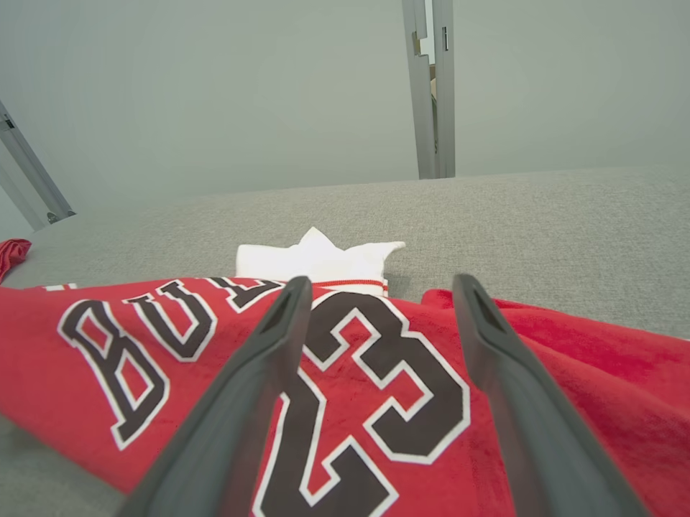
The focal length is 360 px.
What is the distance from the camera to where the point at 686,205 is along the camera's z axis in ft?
0.88

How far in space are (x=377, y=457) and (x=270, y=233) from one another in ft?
0.84

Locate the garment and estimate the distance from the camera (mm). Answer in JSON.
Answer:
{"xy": [88, 359], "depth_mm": 166}

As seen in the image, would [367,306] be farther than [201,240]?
No

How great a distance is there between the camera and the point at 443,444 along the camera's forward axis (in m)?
0.14

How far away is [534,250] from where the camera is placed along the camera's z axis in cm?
25.3

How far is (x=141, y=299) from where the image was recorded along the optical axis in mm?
181

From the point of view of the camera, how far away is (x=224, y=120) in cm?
74.8

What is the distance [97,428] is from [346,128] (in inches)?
25.27

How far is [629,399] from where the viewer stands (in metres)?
0.12

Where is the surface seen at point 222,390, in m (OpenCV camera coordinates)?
(-0.024, 0.026, 0.071)

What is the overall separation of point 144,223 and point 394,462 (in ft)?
1.42

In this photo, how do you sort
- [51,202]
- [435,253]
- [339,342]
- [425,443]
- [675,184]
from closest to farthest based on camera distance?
[425,443] → [339,342] → [435,253] → [675,184] → [51,202]

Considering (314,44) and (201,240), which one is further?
(314,44)

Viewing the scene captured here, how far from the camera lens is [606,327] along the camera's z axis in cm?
14.8

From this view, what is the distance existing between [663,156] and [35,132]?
1.35 meters

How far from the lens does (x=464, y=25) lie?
1.791ft

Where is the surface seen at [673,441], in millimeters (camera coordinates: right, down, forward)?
(110, 62, 108)
